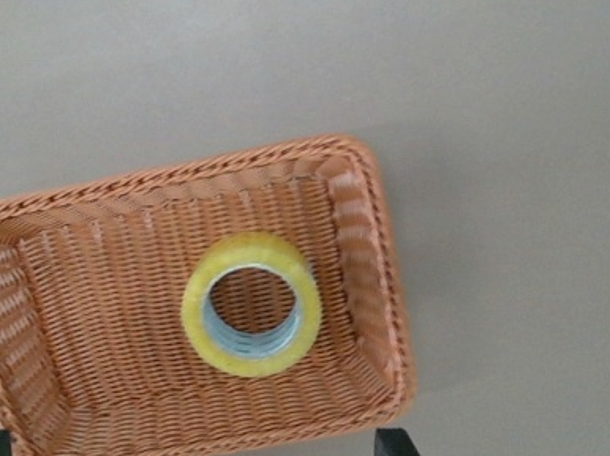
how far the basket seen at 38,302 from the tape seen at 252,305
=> Approximately 188 mm.
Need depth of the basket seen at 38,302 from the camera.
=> 518 mm or so.
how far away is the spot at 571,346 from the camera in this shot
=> Looks like 569 mm.
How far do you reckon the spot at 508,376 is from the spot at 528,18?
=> They're about 307 mm apart.
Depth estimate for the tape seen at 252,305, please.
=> Around 537 mm.
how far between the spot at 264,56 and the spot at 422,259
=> ~218 mm
